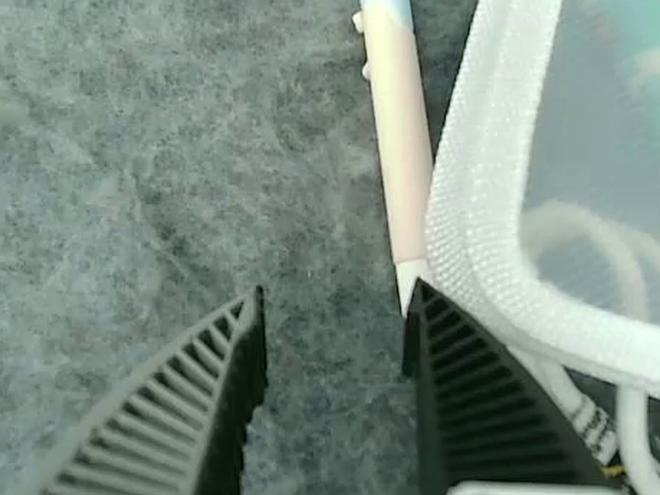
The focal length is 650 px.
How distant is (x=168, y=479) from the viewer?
0.08 meters

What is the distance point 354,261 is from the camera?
16.3cm

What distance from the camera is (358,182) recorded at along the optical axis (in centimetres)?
16.6

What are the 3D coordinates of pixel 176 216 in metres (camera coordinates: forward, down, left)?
(0.164, -0.008, 0.039)

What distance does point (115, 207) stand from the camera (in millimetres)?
164

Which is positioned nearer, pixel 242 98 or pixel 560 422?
pixel 560 422

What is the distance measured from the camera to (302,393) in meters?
0.16

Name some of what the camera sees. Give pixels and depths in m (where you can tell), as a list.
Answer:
- pen (394, 105)
- pouch (488, 190): 0.137 m

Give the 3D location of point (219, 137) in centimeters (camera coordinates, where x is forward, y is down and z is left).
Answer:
(16.8, -2.9, 2.9)

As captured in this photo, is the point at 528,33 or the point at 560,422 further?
the point at 528,33

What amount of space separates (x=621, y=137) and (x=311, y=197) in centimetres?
8.5

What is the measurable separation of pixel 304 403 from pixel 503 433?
0.07 metres

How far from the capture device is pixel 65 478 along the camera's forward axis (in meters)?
0.08

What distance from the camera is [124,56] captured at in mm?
171

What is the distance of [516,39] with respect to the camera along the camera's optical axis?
5.58 inches

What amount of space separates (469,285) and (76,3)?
0.13 m
